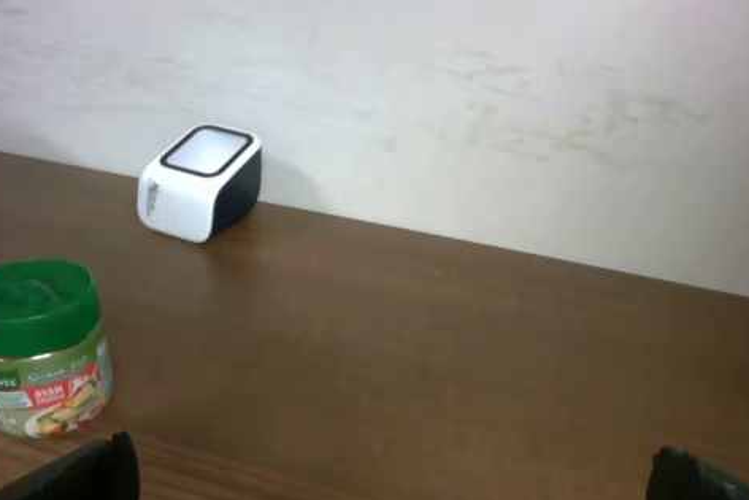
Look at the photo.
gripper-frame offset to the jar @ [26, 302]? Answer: left 186 millimeters, down 49 millimeters, forward 166 millimeters
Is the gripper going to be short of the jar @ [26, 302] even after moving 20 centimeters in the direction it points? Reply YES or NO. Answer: NO
